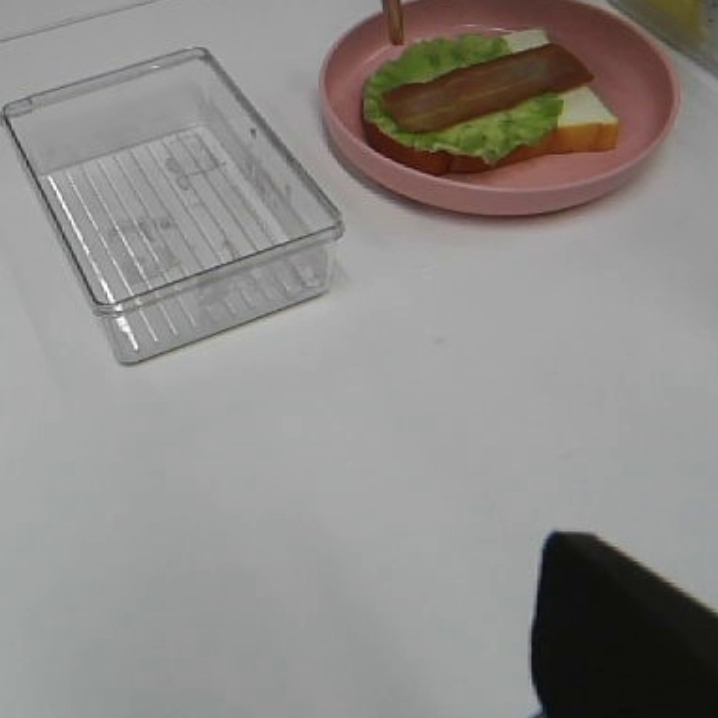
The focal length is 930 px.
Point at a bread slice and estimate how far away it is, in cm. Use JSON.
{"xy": [588, 127], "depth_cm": 54.3}
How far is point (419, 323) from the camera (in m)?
0.484
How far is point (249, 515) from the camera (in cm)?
41.5
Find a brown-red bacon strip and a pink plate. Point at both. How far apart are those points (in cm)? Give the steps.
Brown-red bacon strip: pixel (462, 95), depth ~ 55.4 cm
Pink plate: pixel (634, 76), depth ~ 57.9 cm
Difference across the image ~ 11.3 cm
Depth difference = 57.9 - 55.4 = 2.5 cm
Straight-line distance = sqrt(difference across the image**2 + depth difference**2) = sqrt(11.3**2 + 2.5**2) = 11.6 cm
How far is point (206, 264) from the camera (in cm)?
52.2
